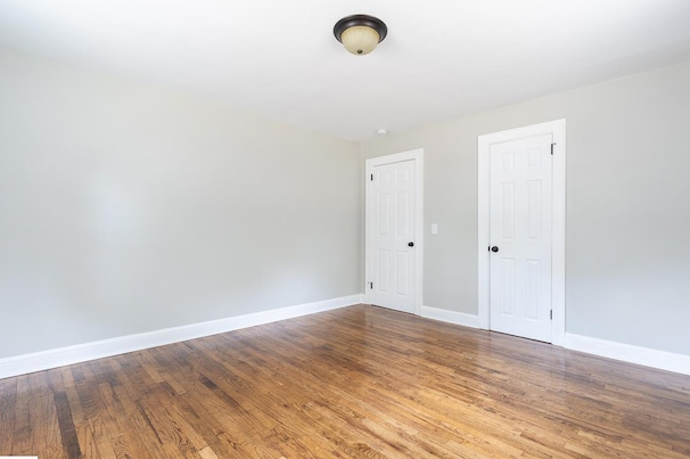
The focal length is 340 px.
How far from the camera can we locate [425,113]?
4005 mm

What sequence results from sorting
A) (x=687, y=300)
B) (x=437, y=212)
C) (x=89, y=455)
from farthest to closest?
(x=437, y=212), (x=687, y=300), (x=89, y=455)

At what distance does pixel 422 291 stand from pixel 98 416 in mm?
3581

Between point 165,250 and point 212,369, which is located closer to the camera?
point 212,369

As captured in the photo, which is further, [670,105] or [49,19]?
[670,105]

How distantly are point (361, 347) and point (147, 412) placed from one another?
6.08ft

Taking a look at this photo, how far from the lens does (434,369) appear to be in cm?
282

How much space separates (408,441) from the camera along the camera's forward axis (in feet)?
6.10

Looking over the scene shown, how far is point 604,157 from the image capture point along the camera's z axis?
10.3ft

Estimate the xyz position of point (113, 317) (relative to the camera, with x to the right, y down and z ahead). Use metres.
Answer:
(-2.15, 0.82, 3.15)

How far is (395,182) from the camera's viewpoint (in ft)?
16.2

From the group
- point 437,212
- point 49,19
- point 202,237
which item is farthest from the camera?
point 437,212

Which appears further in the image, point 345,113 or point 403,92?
point 345,113

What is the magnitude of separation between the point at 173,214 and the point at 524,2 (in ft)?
11.3

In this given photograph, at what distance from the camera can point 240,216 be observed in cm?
402

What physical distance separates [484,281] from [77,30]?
4.37m

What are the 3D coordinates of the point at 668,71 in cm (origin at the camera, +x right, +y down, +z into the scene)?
(273, -133, 282)

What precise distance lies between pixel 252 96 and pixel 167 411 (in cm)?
292

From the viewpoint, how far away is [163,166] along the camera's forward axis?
3.45 meters

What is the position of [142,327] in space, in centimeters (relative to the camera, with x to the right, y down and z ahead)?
(-198, 96, 333)

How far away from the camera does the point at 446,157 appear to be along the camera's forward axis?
4319mm

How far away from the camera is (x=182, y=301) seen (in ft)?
11.7

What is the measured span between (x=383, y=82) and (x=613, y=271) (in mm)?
2758
